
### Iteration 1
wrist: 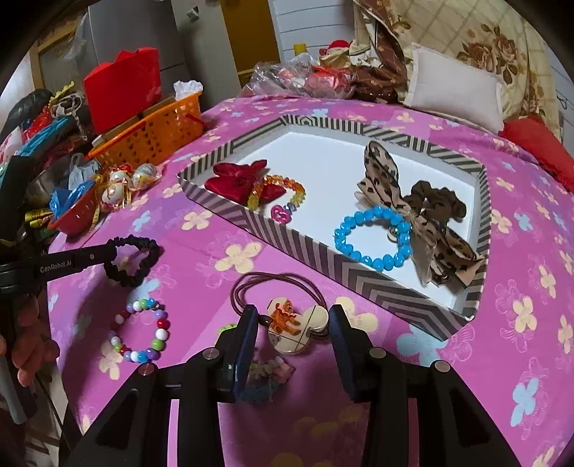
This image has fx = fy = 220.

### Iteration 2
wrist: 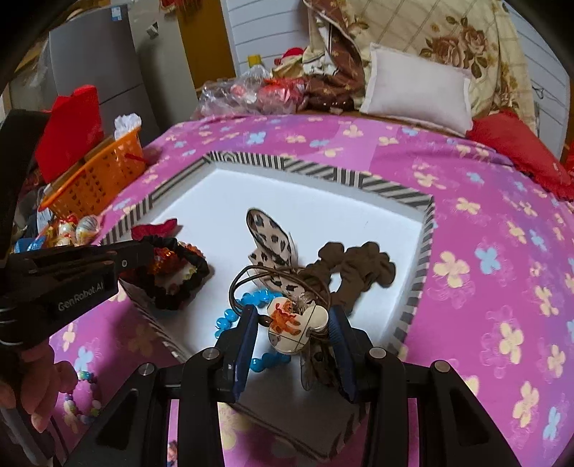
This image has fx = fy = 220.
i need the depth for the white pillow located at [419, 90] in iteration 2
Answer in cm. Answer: 49.2 cm

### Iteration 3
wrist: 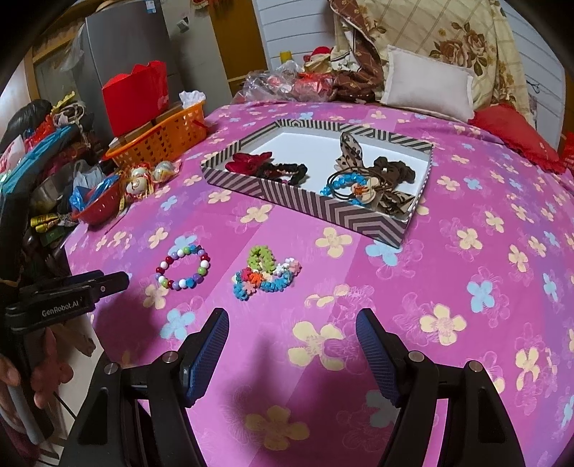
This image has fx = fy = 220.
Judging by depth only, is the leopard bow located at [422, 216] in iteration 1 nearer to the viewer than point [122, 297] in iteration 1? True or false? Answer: true
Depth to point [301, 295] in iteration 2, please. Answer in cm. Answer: 14.8 cm
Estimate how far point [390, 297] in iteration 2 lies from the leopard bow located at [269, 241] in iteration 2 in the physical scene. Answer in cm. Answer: 10.3 cm
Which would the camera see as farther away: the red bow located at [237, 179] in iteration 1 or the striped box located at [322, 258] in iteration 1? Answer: the red bow
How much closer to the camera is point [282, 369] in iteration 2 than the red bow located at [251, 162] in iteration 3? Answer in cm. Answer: 18.9 cm
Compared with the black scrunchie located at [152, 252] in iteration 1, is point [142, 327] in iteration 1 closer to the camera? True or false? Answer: true
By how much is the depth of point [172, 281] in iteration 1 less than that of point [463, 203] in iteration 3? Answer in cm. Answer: 4.9 cm
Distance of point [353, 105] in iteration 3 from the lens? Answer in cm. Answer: 59.4 cm
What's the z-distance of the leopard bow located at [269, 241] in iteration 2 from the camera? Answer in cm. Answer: 14.9 cm
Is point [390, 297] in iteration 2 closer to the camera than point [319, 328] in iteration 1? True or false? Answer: false
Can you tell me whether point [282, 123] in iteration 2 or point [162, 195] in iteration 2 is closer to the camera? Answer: point [162, 195] in iteration 2
